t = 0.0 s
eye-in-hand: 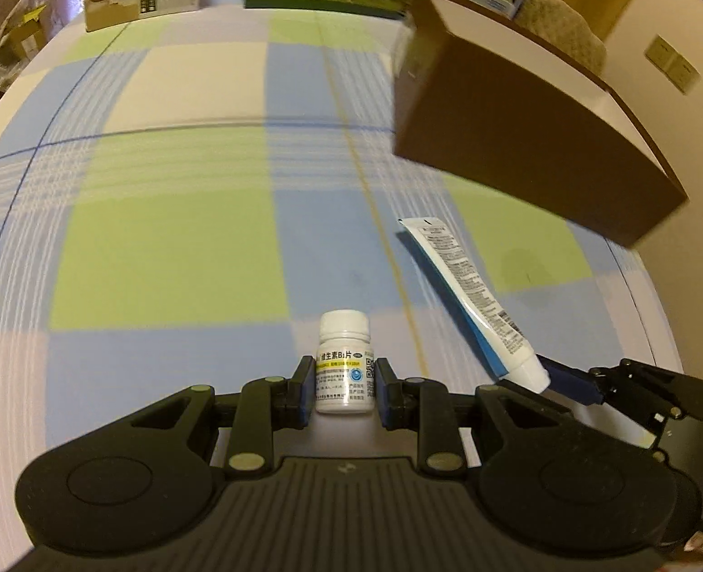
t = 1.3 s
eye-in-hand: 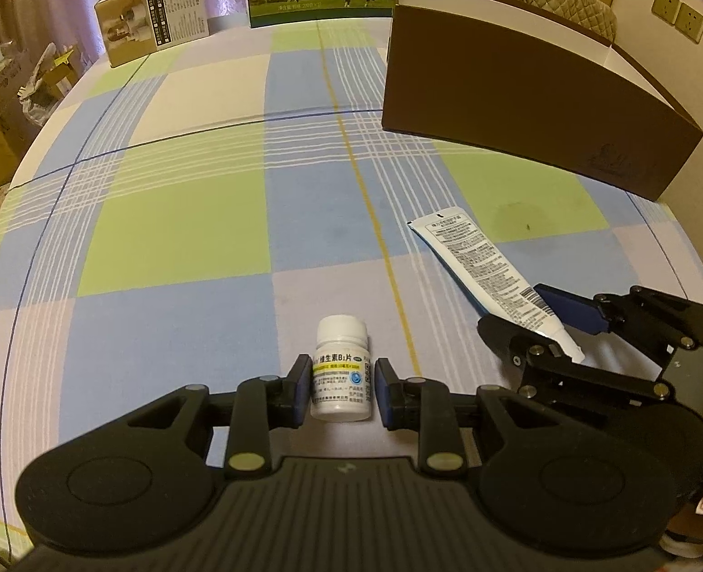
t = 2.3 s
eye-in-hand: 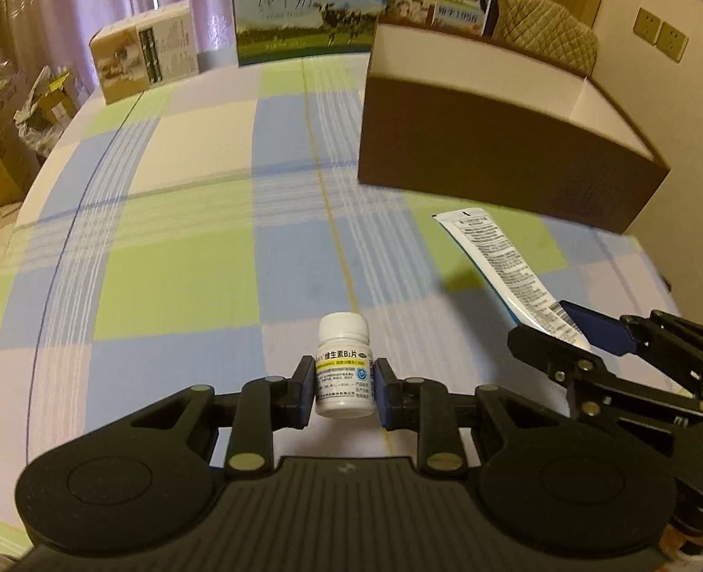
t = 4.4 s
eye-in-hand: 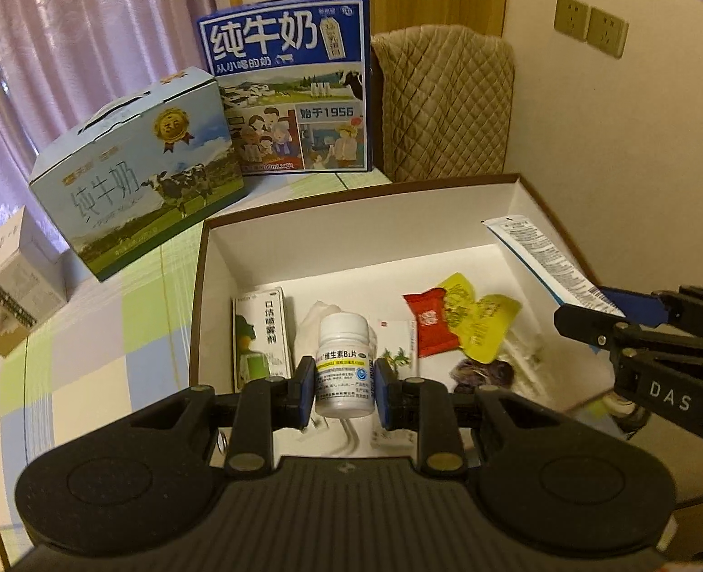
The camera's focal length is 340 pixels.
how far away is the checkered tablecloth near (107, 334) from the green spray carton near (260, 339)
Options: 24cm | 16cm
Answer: 24cm
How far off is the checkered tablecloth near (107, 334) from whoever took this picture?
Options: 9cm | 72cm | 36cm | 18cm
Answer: 36cm
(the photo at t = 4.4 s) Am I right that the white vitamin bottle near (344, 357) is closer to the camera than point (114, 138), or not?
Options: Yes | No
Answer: Yes
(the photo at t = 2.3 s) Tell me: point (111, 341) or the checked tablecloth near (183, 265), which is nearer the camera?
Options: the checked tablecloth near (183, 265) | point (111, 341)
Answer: point (111, 341)
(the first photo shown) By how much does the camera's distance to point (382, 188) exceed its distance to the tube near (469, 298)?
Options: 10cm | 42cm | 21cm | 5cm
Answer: 5cm
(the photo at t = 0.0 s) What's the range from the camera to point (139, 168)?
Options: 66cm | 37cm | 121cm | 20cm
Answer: 20cm
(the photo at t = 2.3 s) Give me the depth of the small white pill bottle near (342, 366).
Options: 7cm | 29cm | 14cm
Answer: 14cm
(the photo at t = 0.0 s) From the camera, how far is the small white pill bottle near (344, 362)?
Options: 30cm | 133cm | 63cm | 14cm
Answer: 14cm
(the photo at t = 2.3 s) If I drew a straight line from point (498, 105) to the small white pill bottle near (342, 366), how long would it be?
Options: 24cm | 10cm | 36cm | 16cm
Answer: 24cm
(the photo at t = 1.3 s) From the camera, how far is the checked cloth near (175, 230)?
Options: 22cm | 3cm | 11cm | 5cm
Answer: 22cm
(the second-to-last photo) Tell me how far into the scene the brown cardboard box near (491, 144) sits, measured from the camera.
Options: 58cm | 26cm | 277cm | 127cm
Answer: 26cm
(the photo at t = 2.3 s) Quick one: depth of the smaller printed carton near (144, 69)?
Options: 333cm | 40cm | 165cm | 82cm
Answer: 40cm
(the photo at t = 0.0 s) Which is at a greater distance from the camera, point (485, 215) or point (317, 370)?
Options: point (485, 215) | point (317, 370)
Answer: point (485, 215)
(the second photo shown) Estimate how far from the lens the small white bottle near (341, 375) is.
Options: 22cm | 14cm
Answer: 14cm
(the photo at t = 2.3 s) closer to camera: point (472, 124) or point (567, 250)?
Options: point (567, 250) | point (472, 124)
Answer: point (472, 124)
